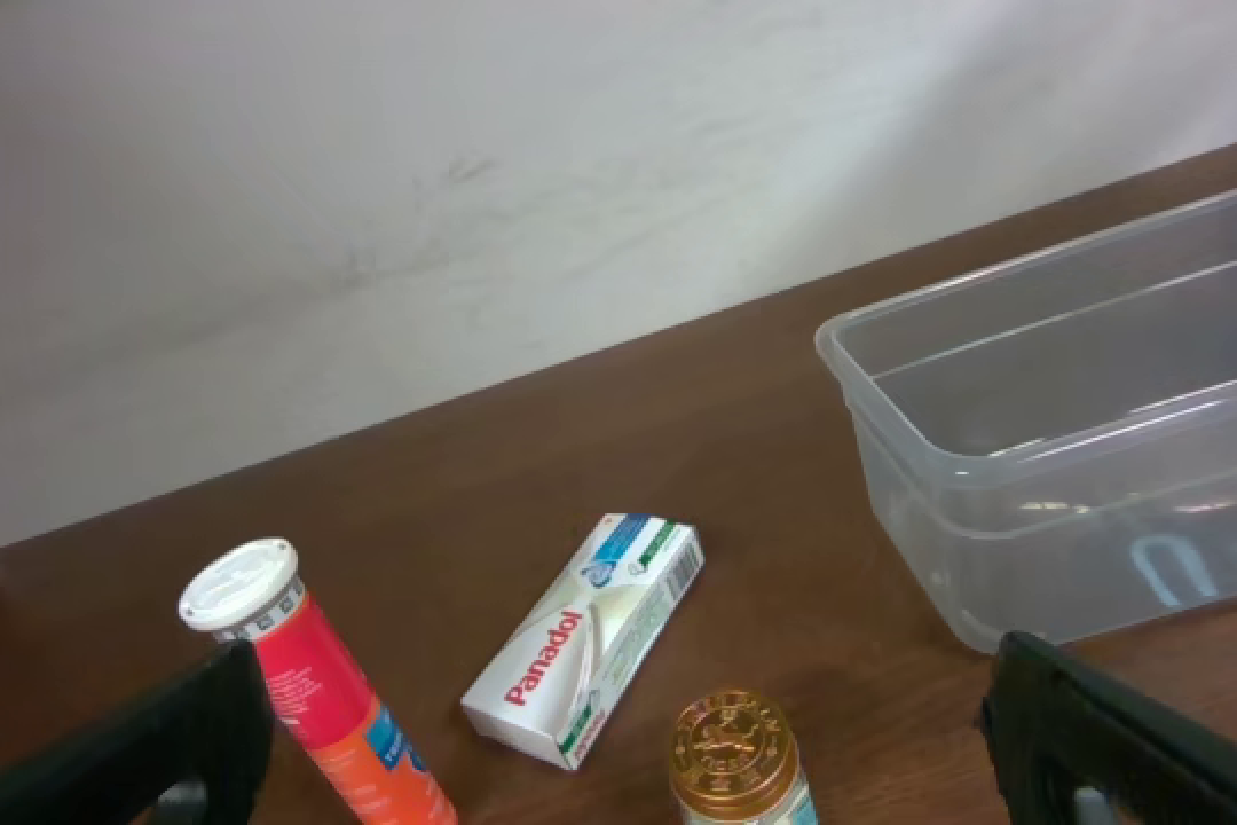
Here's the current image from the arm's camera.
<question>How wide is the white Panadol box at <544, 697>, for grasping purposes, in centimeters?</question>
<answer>5.2cm</answer>
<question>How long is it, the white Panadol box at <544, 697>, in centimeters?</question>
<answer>11.9cm</answer>
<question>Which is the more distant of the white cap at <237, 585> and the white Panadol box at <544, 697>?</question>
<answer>the white Panadol box</answer>
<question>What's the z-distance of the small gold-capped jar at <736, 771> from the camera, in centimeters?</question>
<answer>20.8cm</answer>
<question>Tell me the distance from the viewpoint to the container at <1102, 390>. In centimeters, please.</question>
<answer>35.5cm</answer>
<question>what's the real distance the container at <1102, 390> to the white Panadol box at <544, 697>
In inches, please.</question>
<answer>11.6in</answer>
